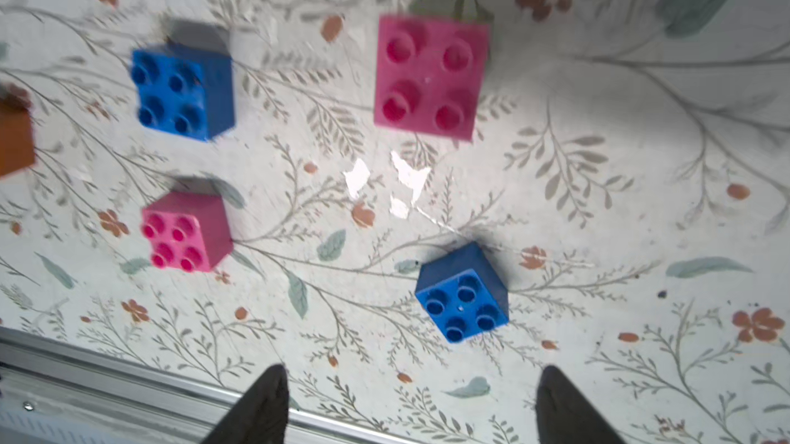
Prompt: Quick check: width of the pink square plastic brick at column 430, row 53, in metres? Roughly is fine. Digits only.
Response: 0.03

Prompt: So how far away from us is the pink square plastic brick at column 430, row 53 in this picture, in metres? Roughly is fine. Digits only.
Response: 0.11

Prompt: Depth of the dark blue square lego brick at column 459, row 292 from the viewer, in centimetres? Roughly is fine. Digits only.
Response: 16

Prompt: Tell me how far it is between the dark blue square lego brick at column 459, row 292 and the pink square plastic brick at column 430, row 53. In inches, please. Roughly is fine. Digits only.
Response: 4

